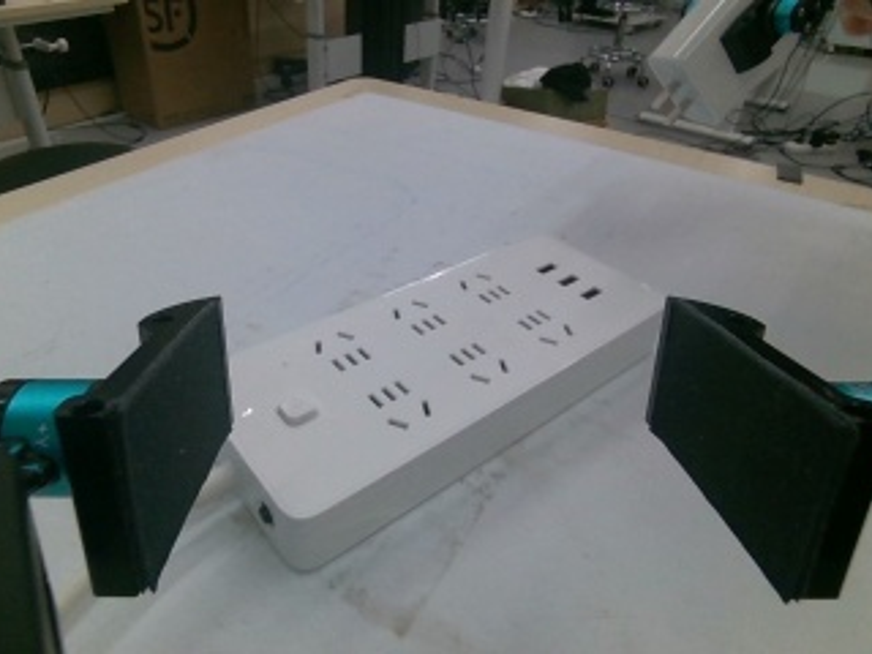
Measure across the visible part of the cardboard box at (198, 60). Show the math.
Physical size ≈ 54.9 cm
Endpoints: (115, 66), (248, 58)
Size in pixels = √((248 - 115)² + (66 - 58)²) = 133 px
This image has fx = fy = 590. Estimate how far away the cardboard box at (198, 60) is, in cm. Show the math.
Distance = focal length × physical size / size in pixels = 590 × 54.9 / 133 = 243.5 cm
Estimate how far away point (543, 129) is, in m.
0.62
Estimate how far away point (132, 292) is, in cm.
33.0
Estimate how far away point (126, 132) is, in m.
2.39
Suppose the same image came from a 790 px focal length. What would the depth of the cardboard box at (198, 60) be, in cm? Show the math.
Distance = focal length × physical size / size in pixels = 790 × 54.9 / 133 = 326.1 cm
